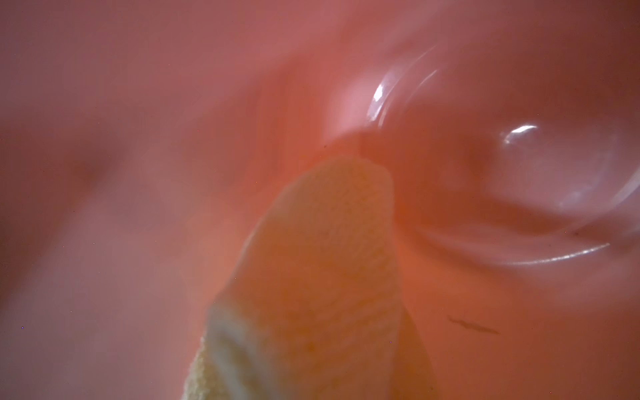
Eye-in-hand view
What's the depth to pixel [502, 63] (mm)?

68

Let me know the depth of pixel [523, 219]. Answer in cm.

8.2

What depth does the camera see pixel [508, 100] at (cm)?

7.1

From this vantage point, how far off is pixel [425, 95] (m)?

0.078

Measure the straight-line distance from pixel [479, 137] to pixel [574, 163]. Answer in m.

0.027

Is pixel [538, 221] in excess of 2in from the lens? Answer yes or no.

yes

